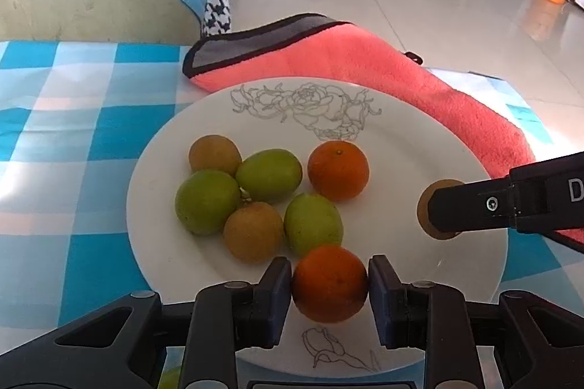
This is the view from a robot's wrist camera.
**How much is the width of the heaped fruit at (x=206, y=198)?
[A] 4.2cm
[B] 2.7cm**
[B]

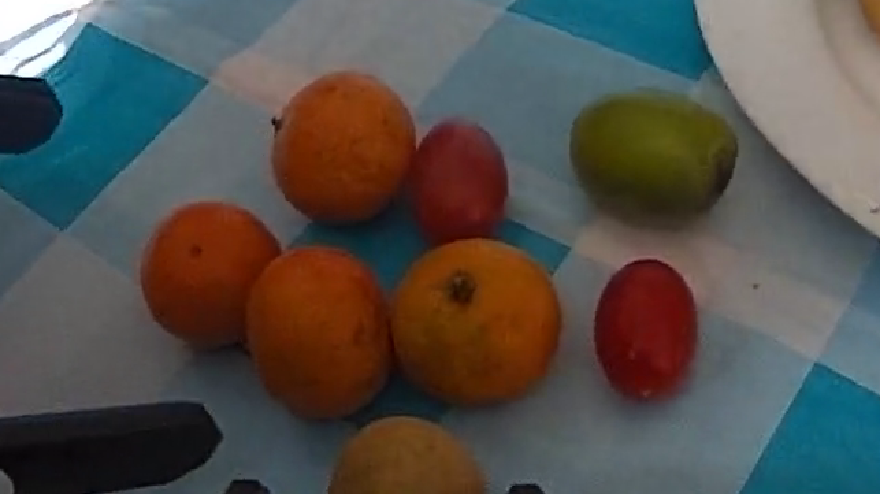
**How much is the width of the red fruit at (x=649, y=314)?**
1.9cm

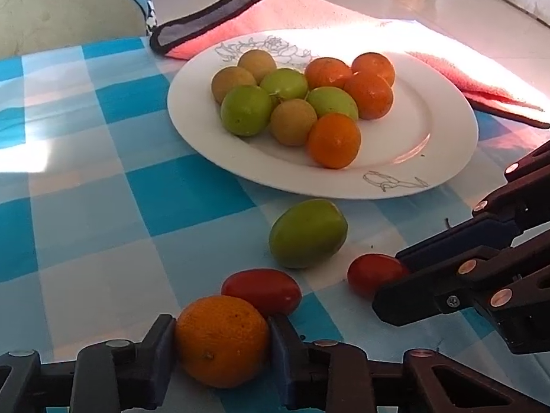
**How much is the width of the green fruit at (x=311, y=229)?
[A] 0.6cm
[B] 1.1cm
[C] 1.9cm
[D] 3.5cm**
[D]

